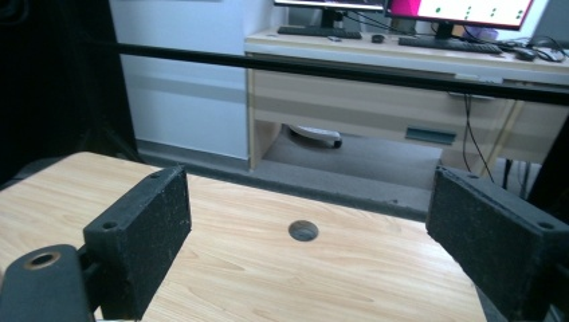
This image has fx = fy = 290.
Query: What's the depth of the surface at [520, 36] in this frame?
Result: Approximately 1.49 meters.
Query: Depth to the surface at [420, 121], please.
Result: Approximately 1.35 meters.
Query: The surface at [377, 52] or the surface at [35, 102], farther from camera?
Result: The surface at [35, 102].
